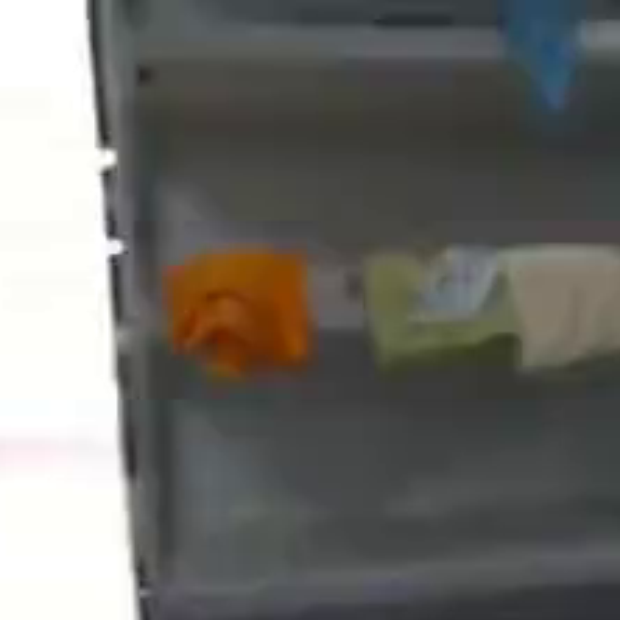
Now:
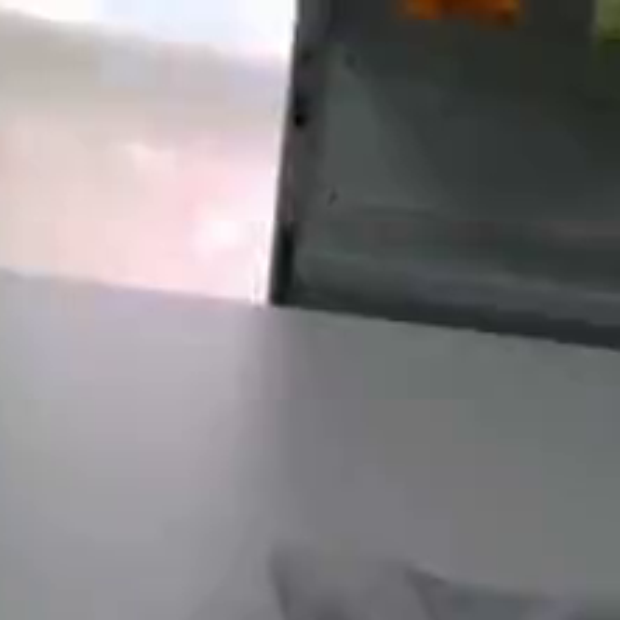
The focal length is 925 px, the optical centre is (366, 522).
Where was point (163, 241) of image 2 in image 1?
[65, 587]
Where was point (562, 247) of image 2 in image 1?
[407, 528]
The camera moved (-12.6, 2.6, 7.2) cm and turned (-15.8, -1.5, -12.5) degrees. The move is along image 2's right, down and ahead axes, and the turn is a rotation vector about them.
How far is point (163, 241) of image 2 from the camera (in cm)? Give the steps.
In image 1: (65, 587)
Lens distortion: small
With the camera's turn undone = (65, 587) rotated by (15.8, 1.5, 12.5) degrees = (105, 265)
Shift in x = 105 - 163 = -58 px
Pixels from centre = 105 - 366 = -261 px
Depth = (focal length * move right - pixels from centre * move ahead) / shift = (925 * (-12.6) - (-261) * 7.2) / (-58) = (-11655 - (-1879.2)) / (-58) = -9775.8 / (-58) = 168.5 cm
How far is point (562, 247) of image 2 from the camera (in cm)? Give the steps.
In image 1: (407, 528)
Lens distortion: small
With the camera's turn undone = (407, 528) rotated by (15.8, 1.5, 12.5) degrees = (459, 281)
Shift in x = 459 - 562 = -103 px
Pixels from centre = 459 - 366 = 93 px
Depth = (focal length * move right - pixels from centre * move ahead) / shift = (925 * (-12.6) - 93 * 7.2) / (-103) = (-11655 - 669.6) / (-103) = -12324.6 / (-103) = 119.7 cm
